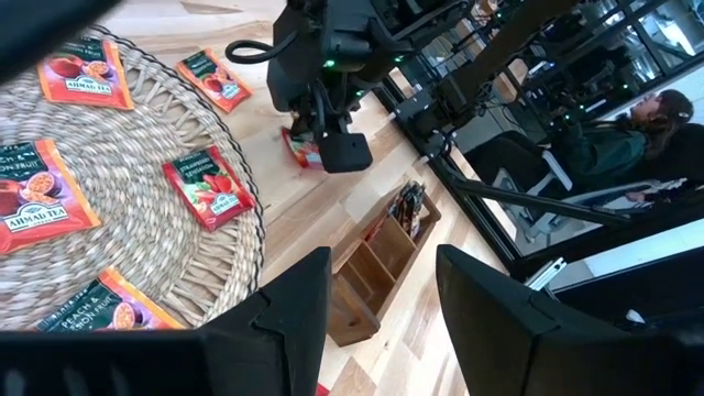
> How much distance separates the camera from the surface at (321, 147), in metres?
0.400 m
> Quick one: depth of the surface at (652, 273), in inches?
94.0 in
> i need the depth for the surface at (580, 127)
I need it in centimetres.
172.8 cm
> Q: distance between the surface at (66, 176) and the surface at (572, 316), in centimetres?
32.8 cm
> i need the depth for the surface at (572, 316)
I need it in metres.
0.064 m
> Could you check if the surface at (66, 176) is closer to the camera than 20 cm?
no
